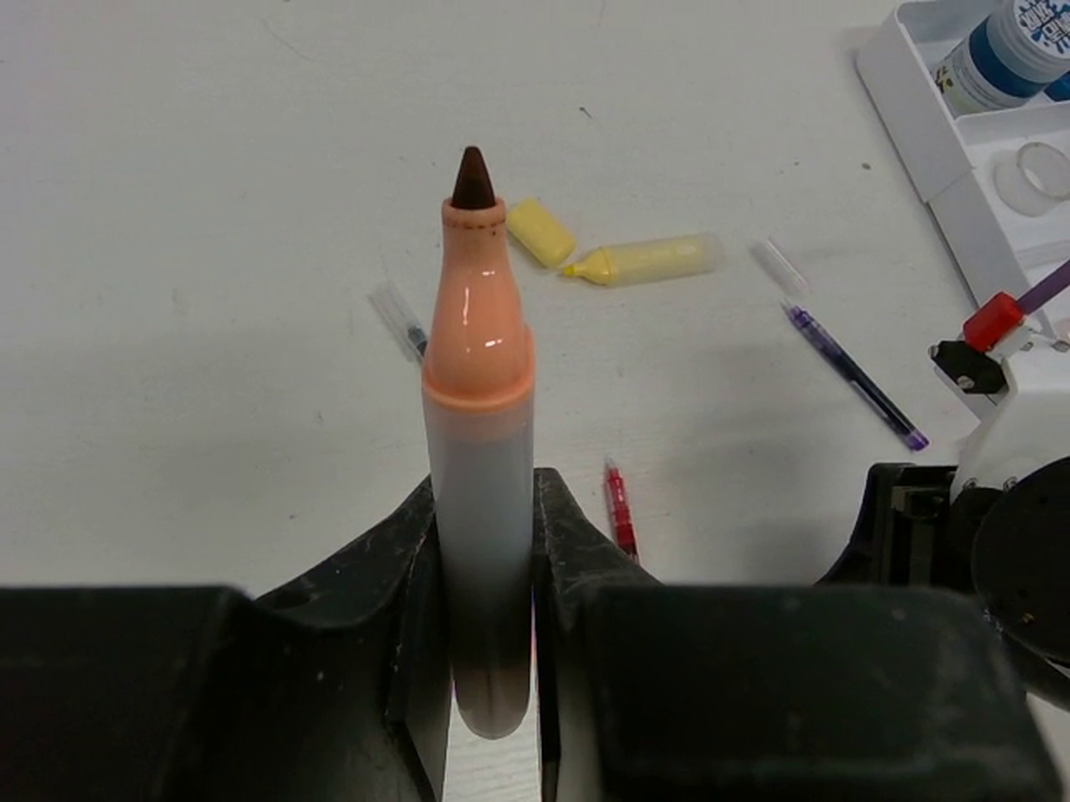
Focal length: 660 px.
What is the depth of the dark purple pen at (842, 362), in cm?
39.9
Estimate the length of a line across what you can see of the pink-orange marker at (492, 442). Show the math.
Real span ~ 1.4 cm
Edges: (428, 442), (531, 443)
Span in pixels = sqrt((531 - 428)**2 + (443 - 442)**2) = 103 px
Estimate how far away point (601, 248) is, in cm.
38.7
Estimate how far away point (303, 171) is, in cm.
37.5
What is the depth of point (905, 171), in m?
0.464
